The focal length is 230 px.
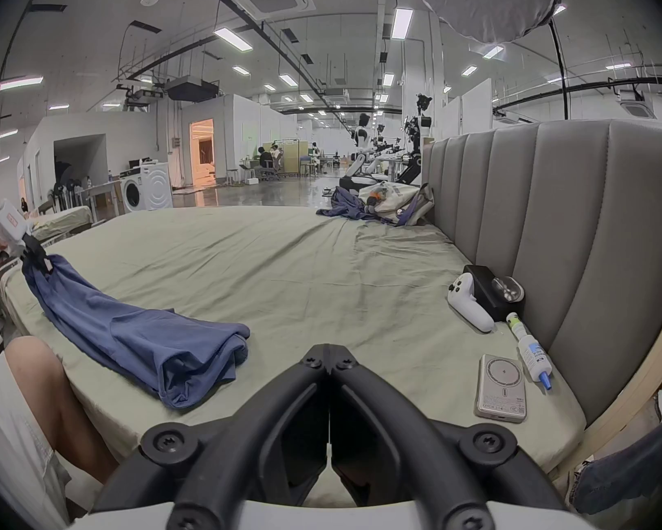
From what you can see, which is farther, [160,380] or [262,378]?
[262,378]

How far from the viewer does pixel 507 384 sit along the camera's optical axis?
0.209m

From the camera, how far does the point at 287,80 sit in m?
5.933

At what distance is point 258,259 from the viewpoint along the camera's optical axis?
570 millimetres

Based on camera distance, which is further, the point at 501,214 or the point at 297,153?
the point at 297,153

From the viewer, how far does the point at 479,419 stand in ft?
0.607

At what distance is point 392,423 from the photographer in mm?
58

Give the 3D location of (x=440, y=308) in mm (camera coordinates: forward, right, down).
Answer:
(383, 197, 79)

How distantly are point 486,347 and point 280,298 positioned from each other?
35.6cm

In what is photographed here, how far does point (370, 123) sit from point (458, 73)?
437.3 cm

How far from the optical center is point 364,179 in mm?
4054

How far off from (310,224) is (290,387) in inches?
32.15

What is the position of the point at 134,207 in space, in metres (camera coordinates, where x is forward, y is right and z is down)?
(2.474, -2.834, -0.779)

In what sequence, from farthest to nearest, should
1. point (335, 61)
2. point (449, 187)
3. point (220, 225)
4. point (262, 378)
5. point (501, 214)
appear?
point (335, 61)
point (220, 225)
point (449, 187)
point (501, 214)
point (262, 378)

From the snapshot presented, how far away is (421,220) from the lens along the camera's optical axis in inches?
33.79

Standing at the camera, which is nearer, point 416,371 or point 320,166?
point 416,371

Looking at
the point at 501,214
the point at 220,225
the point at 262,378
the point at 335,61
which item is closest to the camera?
the point at 262,378

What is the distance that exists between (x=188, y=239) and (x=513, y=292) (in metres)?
0.905

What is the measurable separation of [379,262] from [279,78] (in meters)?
8.329

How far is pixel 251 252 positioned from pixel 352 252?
0.272 m

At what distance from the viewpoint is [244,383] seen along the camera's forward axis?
0.809ft

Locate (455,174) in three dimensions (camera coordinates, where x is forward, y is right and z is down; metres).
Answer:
(0.624, 0.391, -0.278)

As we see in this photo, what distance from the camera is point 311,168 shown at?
6746 millimetres
